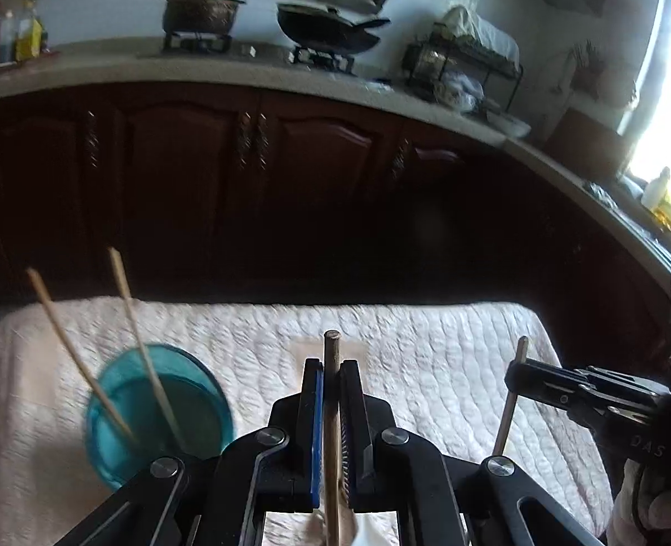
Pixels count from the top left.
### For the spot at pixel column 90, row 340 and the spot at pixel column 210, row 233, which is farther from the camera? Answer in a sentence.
Between the spot at pixel column 90, row 340 and the spot at pixel column 210, row 233, the one lying at greater depth is the spot at pixel column 210, row 233.

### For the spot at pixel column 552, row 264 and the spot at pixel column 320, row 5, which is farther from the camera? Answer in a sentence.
Between the spot at pixel column 552, row 264 and the spot at pixel column 320, row 5, the one lying at greater depth is the spot at pixel column 320, row 5.

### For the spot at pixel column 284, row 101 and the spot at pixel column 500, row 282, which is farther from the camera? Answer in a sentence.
Between the spot at pixel column 284, row 101 and the spot at pixel column 500, row 282, the one lying at greater depth is the spot at pixel column 500, row 282.

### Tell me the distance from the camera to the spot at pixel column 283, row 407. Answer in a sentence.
Measured from the camera, the spot at pixel column 283, row 407 is 0.094 m away.

